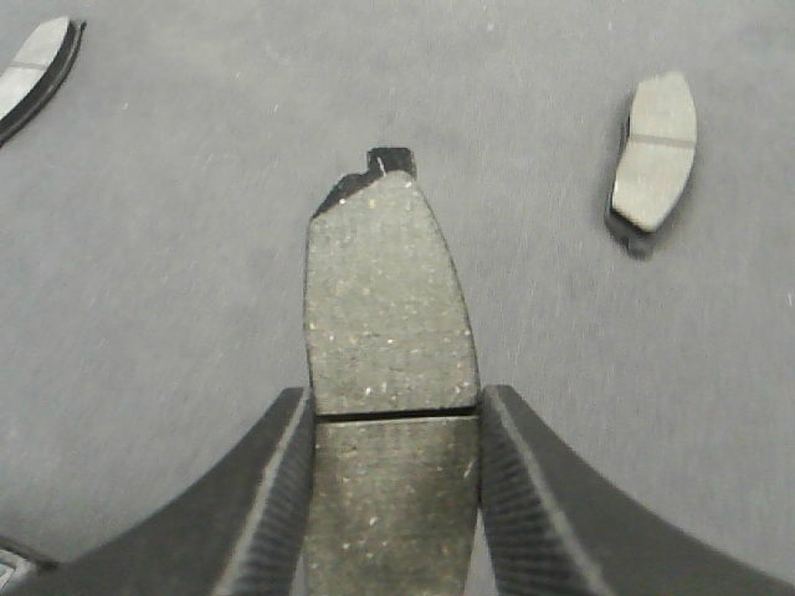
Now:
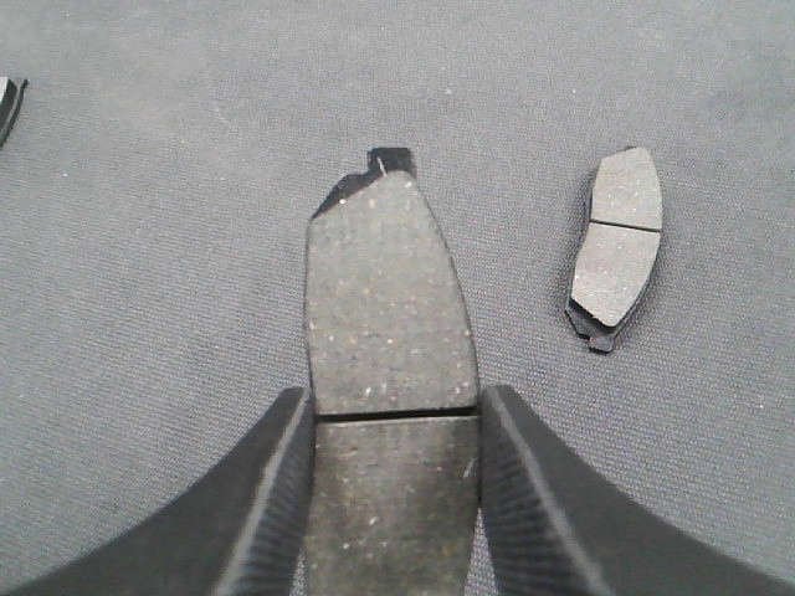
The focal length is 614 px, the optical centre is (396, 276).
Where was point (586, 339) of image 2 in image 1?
[626, 242]
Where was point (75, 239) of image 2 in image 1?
[138, 162]
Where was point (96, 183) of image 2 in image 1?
[155, 113]
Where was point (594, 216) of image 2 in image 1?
[632, 133]
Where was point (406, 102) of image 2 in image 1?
[449, 37]
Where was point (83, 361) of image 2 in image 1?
[152, 269]
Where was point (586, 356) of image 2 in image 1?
[626, 258]
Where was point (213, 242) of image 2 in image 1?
[269, 164]
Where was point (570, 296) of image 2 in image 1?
[610, 204]
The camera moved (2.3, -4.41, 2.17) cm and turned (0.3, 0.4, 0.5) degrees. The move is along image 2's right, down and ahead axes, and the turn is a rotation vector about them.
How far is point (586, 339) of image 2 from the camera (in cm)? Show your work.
In image 1: (626, 242)
Lens distortion: small
With the camera's turn undone = (626, 242) rotated by (-0.3, -0.4, -0.5) degrees = (621, 243)
Parallax in y = 243 - 339 = -96 px
Pixels from centre = 243 - 276 = -33 px
Depth = (focal length · move down - pixels from centre · move ahead) / parallax = (614 · (-4.41) - (-33) · 2.17) / (-96) = (-2707.74 - (-71.61)) / (-96) = -2636.13 / (-96) = 27.5 cm
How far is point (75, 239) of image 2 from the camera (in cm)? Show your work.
In image 1: (138, 162)
Lens distortion: small
With the camera's turn undone = (138, 162) rotated by (-0.3, -0.4, -0.5) degrees = (132, 167)
Parallax in y = 167 - 239 = -72 px
Pixels from centre = 167 - 276 = -109 px
Depth = (focal length · move down - pixels from centre · move ahead) / parallax = (614 · (-4.41) - (-109) · 2.17) / (-72) = (-2707.74 - (-236.53)) / (-72) = -2471.21 / (-72) = 34.3 cm
